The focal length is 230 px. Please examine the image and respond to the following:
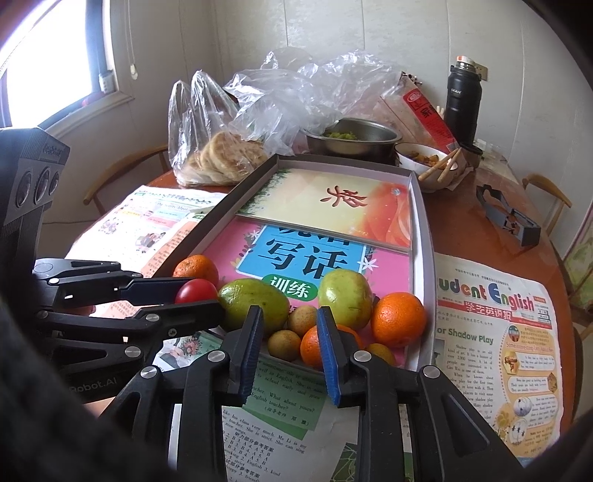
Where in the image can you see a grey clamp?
[508,218]

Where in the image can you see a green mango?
[254,305]

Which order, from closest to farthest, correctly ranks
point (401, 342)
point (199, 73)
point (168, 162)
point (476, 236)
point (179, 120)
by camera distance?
point (401, 342) < point (476, 236) < point (199, 73) < point (179, 120) < point (168, 162)

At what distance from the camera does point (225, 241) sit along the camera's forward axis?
0.25 m

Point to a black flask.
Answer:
[463,104]

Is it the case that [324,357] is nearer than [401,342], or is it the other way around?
[324,357]

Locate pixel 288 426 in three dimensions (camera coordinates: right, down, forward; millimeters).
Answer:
(-3, 117, 123)

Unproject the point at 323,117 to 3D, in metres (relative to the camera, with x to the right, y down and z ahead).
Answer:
(0.048, -0.212, 0.309)

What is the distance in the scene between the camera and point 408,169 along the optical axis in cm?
29.4

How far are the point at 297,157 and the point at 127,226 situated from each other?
1.017 ft

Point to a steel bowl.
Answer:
[352,138]

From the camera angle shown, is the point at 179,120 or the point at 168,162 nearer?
the point at 179,120

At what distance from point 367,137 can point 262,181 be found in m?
0.25

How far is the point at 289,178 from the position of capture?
0.33m

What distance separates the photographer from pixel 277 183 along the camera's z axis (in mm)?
317

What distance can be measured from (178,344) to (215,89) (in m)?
0.37

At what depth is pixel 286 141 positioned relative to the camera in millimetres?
328

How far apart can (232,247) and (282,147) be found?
0.19m

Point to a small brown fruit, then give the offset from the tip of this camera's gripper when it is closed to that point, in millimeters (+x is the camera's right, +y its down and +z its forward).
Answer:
(285, 344), offset (-6, 22, 10)

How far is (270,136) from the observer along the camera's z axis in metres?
0.32

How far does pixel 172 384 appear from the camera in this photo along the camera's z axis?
0.06 meters

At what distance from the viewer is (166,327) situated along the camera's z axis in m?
0.10

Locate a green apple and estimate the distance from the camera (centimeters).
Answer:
[344,299], 14.2 centimeters
